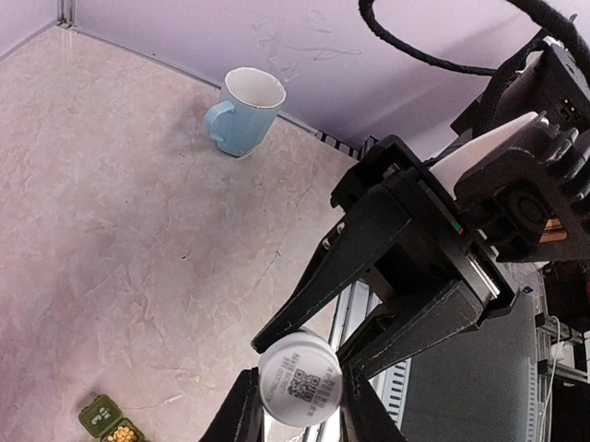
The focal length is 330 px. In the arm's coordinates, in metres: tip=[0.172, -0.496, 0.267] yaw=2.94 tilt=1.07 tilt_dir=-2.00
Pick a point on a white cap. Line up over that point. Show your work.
White cap: pixel (300, 381)
Where the gripper would land: (300, 382)
Error right in the picture ≈ -0.003 m
Error up in the picture ≈ -0.001 m
Picture right, in the arm's axes = (cos(yaw), sin(yaw)) = (cos(2.94), sin(2.94)) = (-0.980, 0.200)
Picture up, in the arm's axes = (-sin(yaw), cos(yaw)) = (-0.200, -0.980)
Move = error right × picture right + error up × picture up = -0.003 × (-0.980, 0.200) + (-0.001) × (-0.200, -0.980) = (0.003, 0.000) m
Target = tip + move = (0.172, -0.496) + (0.003, 0.000) = (0.175, -0.496) m
Distance to move = √(0.003² + 0.000²) = 0.003 m
Lined up already (within 0.02 m)? 0.003 < 0.02, so yes
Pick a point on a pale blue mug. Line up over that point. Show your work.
Pale blue mug: pixel (238, 122)
Where the gripper would land: (300, 382)
Error right in the picture ≈ -0.006 m
Error up in the picture ≈ 0.312 m
Picture right, in the arm's axes = (cos(yaw), sin(yaw)) = (cos(2.94), sin(2.94)) = (-0.980, 0.200)
Picture up, in the arm's axes = (-sin(yaw), cos(yaw)) = (-0.200, -0.980)
Move = error right × picture right + error up × picture up = -0.006 × (-0.980, 0.200) + 0.312 × (-0.200, -0.980) = (-0.057, -0.307) m
Target = tip + move = (0.172, -0.496) + (-0.057, -0.307) = (0.115, -0.803) m
Distance to move = √((-0.057)² + (-0.307)²) = 0.312 m
Lined up already (within 0.02 m)? 0.312 ≥ 0.02, so no
